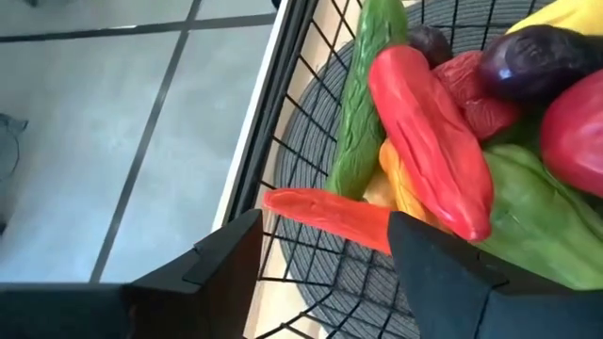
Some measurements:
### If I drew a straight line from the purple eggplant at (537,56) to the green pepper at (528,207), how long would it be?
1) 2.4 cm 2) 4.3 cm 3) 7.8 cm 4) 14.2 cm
3

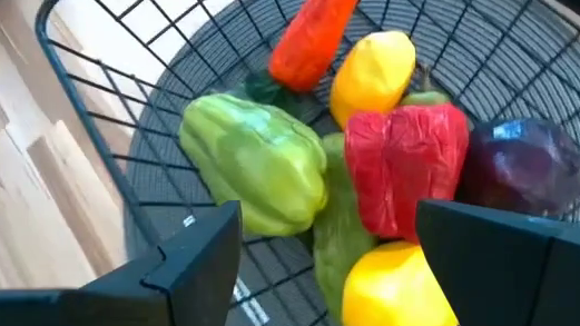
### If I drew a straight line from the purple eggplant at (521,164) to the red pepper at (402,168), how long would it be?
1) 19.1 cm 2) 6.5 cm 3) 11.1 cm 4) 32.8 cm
2

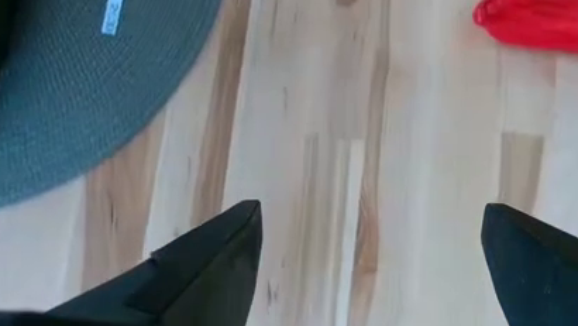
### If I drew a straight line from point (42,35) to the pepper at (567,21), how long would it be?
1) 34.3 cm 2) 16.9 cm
1

